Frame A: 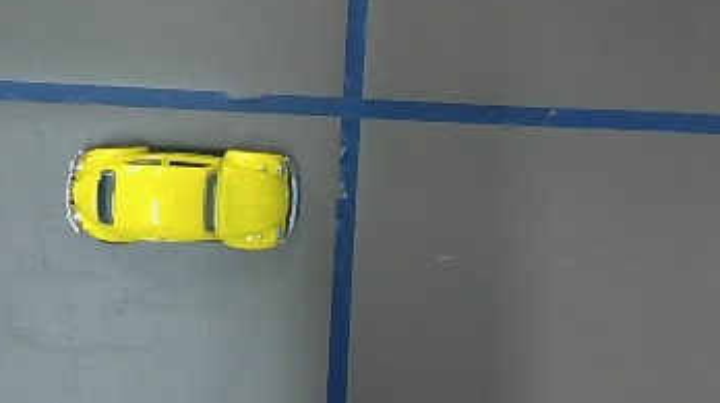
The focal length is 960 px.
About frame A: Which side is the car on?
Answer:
left
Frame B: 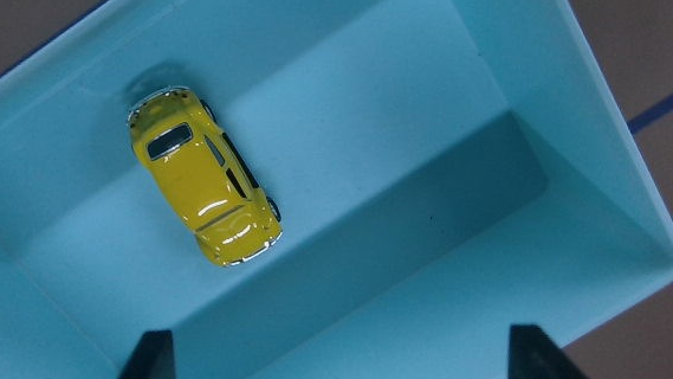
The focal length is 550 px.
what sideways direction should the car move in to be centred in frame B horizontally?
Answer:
right
